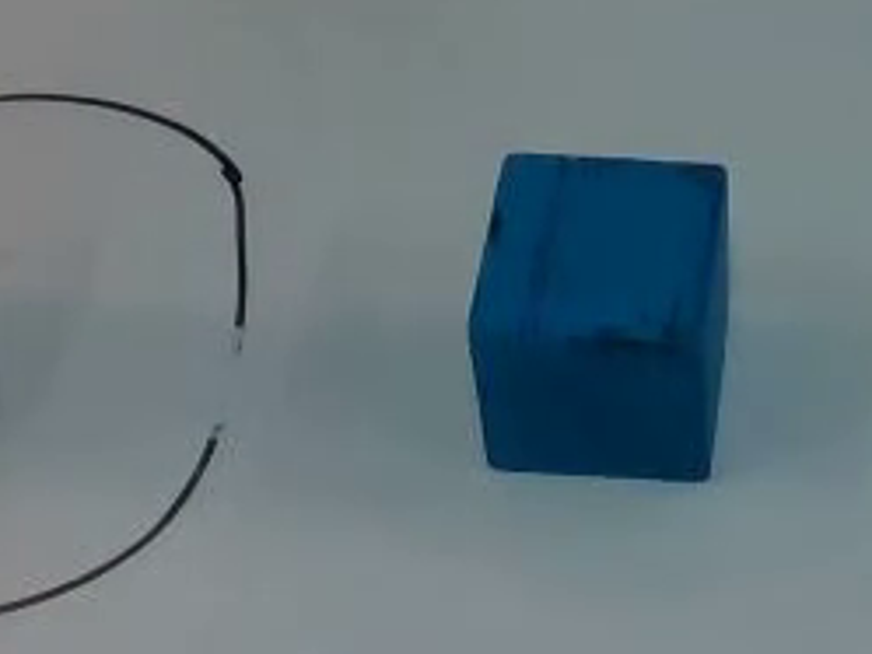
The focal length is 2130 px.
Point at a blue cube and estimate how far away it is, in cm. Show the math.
Pixel: (600, 295)
Edges: (590, 472), (607, 158)
Apparent size = √((607 − 590)² + (472 − 158)²) = 314 px
Physical size ≈ 6.7 cm
Distance from the camera = focal length × physical size ÷ apparent size = 2130 × 6.7 ÷ 314 = 45.4 cm
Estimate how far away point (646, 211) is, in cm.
43.6
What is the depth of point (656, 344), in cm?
41.7
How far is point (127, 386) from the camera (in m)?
0.480
